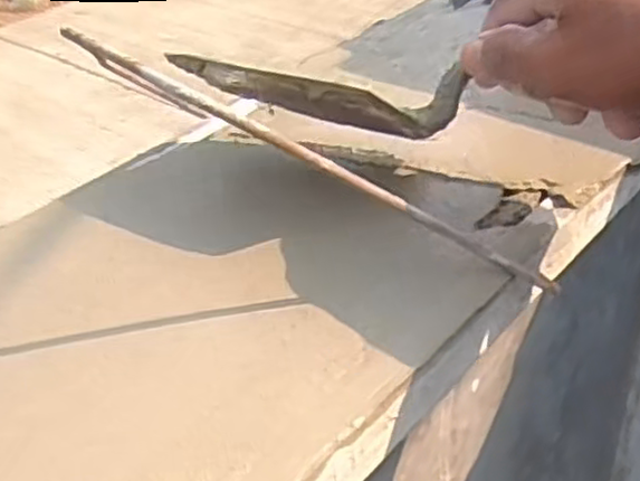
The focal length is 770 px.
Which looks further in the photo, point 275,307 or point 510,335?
point 510,335

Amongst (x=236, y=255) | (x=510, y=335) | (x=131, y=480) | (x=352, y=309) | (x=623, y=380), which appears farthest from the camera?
(x=623, y=380)

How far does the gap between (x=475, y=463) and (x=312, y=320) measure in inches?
7.23

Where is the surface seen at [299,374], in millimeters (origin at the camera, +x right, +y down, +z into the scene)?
(-8, 53, 310)

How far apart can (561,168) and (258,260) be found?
0.168 metres

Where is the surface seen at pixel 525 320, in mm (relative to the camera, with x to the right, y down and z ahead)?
(116, 45, 436)

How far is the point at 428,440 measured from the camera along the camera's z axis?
39.4 centimetres

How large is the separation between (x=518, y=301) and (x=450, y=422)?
0.264 ft

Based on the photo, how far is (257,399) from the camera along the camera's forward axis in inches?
11.76

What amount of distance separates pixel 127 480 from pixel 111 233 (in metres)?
0.156

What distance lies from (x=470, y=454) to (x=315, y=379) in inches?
7.00

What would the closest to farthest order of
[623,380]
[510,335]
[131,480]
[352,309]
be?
[131,480] → [352,309] → [510,335] → [623,380]

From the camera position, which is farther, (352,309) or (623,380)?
(623,380)

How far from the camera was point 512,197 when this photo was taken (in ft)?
1.298

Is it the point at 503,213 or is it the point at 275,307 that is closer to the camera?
the point at 275,307

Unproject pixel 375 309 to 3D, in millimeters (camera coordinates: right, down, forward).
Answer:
(24, 30, 336)

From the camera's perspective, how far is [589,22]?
0.291m

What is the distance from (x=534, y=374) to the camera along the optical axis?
0.476 metres

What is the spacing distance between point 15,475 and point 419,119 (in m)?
0.228

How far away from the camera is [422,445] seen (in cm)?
39.1

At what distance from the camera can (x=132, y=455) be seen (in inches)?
11.01

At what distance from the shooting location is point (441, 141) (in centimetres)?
43.9

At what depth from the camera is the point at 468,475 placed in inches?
17.94
